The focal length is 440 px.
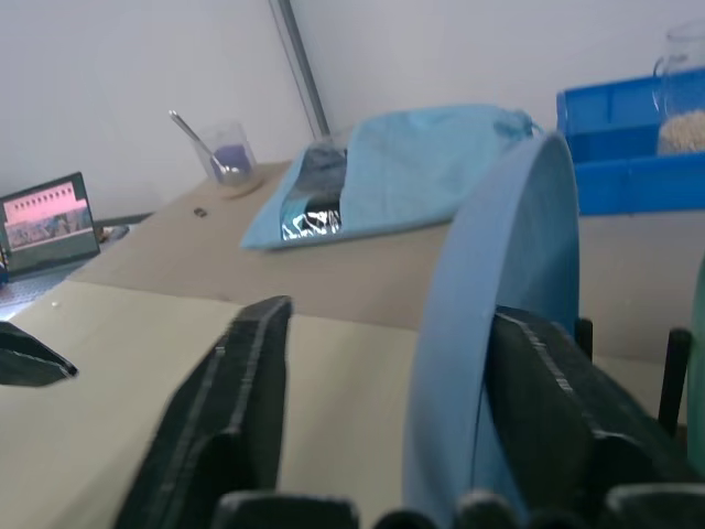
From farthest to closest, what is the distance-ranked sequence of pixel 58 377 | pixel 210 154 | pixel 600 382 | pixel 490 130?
pixel 210 154 > pixel 490 130 > pixel 58 377 > pixel 600 382

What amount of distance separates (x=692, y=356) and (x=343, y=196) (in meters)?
0.383

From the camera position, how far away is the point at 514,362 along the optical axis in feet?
0.243

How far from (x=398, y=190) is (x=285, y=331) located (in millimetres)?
423

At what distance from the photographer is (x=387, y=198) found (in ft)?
1.605

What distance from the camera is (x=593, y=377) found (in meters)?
0.064

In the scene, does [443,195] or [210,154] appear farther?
[210,154]

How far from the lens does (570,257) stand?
18.2 centimetres

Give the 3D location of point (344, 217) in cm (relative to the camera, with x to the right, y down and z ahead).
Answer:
(-0.3, -5.4, 49.8)

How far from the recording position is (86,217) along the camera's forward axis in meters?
1.016

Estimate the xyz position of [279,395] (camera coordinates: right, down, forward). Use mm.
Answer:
(-12, 23, 78)

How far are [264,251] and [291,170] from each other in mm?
134

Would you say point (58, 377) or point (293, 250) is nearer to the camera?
point (58, 377)

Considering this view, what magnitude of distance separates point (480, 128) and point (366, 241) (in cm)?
17.8

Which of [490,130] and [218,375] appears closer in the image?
[218,375]

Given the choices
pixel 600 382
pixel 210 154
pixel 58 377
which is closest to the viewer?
pixel 600 382

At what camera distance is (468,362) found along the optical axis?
78mm

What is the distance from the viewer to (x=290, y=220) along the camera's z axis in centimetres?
52.0

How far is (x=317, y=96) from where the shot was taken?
0.939 meters

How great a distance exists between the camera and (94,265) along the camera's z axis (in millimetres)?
688

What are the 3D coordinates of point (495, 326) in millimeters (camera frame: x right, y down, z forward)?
(28, 11, 80)

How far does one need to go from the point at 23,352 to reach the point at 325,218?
0.377 meters

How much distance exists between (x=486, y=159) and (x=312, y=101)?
22.62 inches
